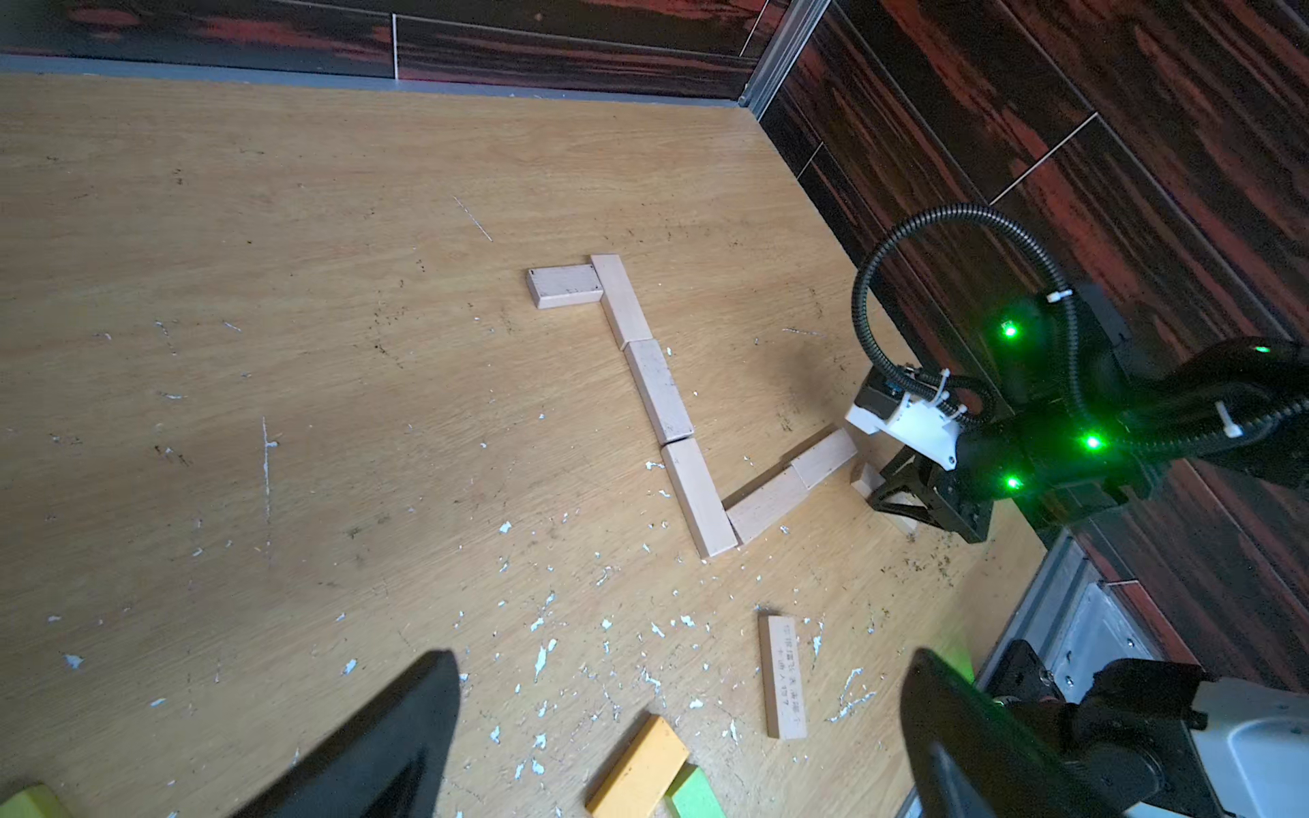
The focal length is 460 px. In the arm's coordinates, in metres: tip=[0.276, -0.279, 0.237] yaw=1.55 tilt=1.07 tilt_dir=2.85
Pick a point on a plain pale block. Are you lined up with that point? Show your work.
Plain pale block: at (688, 472)
Spot straight below the gripper: (504, 696)
Error right in the picture ≈ 0.117 m
Error up in the picture ≈ 0.147 m
Picture right, in the arm's axes = (cos(yaw), sin(yaw)) = (cos(1.55), sin(1.55)) = (0.021, 1.000)
Picture up, in the arm's axes = (-sin(yaw), cos(yaw)) = (-1.000, 0.021)
Move = error right · picture right + error up · picture up = 0.117 · (0.021, 1.000) + 0.147 · (-1.000, 0.021) = (-0.145, 0.120) m
Target = tip + move = (0.276, -0.279) + (-0.145, 0.120) = (0.131, -0.159) m
Length of the move = √((-0.145)² + 0.120²) = 0.188 m
Lined up (within 0.02 m)? 0.188 ≥ 0.02, so no
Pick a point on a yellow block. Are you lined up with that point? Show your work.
Yellow block: at (643, 774)
Spot straight below the gripper: (504, 696)
Error right in the picture ≈ 0.085 m
Error up in the picture ≈ -0.037 m
Picture right, in the arm's axes = (cos(yaw), sin(yaw)) = (cos(1.55), sin(1.55)) = (0.021, 1.000)
Picture up, in the arm's axes = (-sin(yaw), cos(yaw)) = (-1.000, 0.021)
Move = error right · picture right + error up · picture up = 0.085 · (0.021, 1.000) + (-0.037) · (-1.000, 0.021) = (0.039, 0.084) m
Target = tip + move = (0.276, -0.279) + (0.039, 0.084) = (0.315, -0.195) m
Length of the move = √(0.039² + 0.084²) = 0.093 m
Lined up (within 0.02 m)? 0.093 ≥ 0.02, so no
